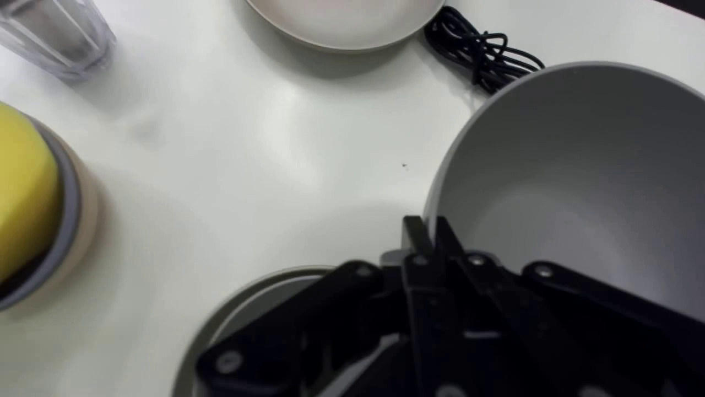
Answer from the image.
Q1. please estimate depth for the surface at 48,334
Roughly is fine. Tell me briefly.
A1. Roughly 339 millimeters from the viewpoint.

Q2. Depth to the grey bowl at 561,160, please. Roughly is fine. Tell me briefly.
A2. 227 millimeters.

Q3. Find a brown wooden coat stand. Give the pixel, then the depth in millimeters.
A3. I don't see any brown wooden coat stand in this image.

